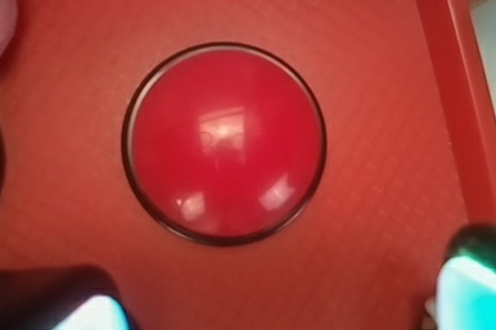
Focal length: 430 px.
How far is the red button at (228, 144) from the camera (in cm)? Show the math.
Real span ≈ 7.6 cm
Edge pixels: (124, 144), (324, 144)
Span in pixels = 324 − 124 = 200 px
Depth = focal length × real span ÷ span in pixels = 430 × 7.6 ÷ 200 = 16.3 cm
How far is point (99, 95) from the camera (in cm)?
17.2
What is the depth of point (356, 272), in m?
0.19
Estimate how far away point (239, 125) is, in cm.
15.8
